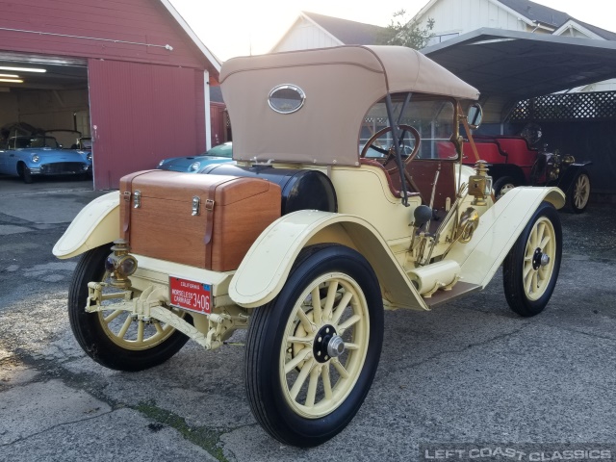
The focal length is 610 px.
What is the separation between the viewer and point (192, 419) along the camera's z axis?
3.20 m

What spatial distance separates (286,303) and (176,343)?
59.8 inches

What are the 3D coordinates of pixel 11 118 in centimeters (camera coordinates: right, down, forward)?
(-1212, -458, 2477)

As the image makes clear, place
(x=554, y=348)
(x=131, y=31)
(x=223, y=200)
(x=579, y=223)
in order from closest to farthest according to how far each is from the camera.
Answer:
(x=223, y=200)
(x=554, y=348)
(x=579, y=223)
(x=131, y=31)

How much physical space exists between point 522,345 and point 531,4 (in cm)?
2781

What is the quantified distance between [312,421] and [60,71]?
1689cm

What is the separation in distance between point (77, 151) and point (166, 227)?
1450 cm

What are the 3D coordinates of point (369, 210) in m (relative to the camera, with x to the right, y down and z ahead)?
(0.37, -0.13, 3.70)

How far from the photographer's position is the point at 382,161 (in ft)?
15.2

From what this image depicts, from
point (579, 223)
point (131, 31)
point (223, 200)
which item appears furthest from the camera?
point (131, 31)

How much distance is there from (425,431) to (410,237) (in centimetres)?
139

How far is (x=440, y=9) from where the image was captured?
2639cm

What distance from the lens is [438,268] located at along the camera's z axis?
4.00 meters

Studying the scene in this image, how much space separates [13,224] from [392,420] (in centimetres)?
785

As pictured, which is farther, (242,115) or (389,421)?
(242,115)

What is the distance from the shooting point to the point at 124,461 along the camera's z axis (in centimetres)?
279

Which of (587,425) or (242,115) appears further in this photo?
(242,115)

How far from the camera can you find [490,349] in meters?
4.20

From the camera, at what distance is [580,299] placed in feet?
18.0

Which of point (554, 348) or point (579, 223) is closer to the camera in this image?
point (554, 348)

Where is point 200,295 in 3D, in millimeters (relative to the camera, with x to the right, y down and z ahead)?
(-524, 317, 2961)

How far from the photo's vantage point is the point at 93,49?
12.6m

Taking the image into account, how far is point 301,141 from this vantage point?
3730mm
